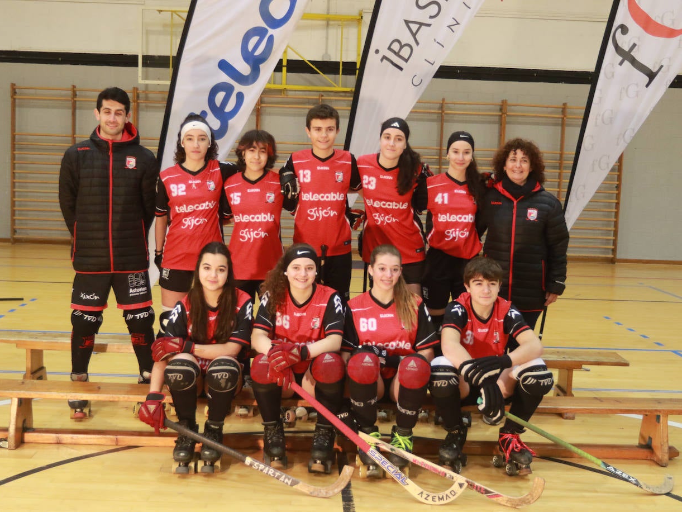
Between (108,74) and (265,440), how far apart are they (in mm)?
8566

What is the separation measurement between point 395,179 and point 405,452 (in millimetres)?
1432

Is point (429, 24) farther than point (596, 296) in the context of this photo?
No

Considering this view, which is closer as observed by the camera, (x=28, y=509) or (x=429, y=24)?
(x=28, y=509)

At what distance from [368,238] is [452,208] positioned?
1.56ft

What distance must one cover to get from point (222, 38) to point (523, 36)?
7.26 meters

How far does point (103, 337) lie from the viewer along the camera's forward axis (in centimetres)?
371

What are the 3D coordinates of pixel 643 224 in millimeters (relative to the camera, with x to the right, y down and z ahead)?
(4787, -501, 10496)

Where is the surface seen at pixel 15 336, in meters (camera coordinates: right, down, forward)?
(-1.74, 0.43, 3.45)

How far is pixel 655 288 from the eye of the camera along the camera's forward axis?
8.32 m

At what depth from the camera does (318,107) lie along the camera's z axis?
3363mm

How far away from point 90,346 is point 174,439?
30.8 inches

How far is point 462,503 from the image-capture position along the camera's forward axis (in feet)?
8.57

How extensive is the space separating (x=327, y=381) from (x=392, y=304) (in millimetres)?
489

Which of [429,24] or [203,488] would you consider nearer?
[203,488]

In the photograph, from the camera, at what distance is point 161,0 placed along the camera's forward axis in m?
9.78

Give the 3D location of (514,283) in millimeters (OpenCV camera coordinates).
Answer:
(908, 142, 3445)

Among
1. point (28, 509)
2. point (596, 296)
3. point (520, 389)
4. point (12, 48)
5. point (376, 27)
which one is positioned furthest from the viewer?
point (12, 48)

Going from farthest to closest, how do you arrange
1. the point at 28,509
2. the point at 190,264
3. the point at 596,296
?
the point at 596,296
the point at 190,264
the point at 28,509

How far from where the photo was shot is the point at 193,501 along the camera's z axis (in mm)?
2525

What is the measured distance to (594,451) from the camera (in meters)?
3.10

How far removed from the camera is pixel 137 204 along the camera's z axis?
3.45 m

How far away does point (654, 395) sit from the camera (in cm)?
410
